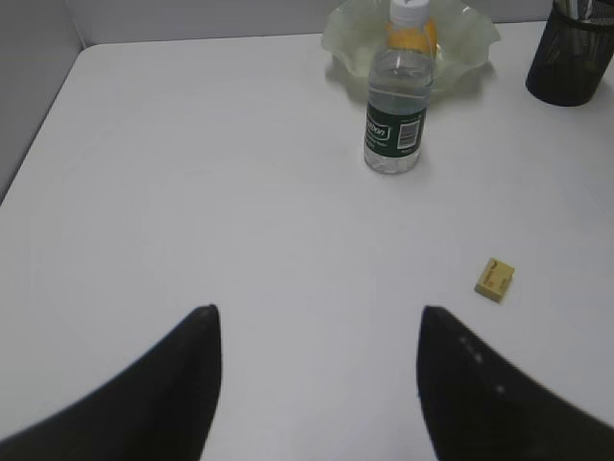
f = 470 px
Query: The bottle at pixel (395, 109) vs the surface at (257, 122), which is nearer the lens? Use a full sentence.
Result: Comparing the bottle at pixel (395, 109) with the surface at (257, 122), the nearer to the camera is the bottle at pixel (395, 109).
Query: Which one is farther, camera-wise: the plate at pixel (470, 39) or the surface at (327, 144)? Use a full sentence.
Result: Between the plate at pixel (470, 39) and the surface at (327, 144), the one lying at greater depth is the plate at pixel (470, 39).
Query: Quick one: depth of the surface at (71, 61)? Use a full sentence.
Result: In this image, the depth of the surface at (71, 61) is roughly 63.8 cm.
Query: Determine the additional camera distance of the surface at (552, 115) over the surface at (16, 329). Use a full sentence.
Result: The offset in depth of the surface at (552, 115) relative to the surface at (16, 329) is 16.8 cm.
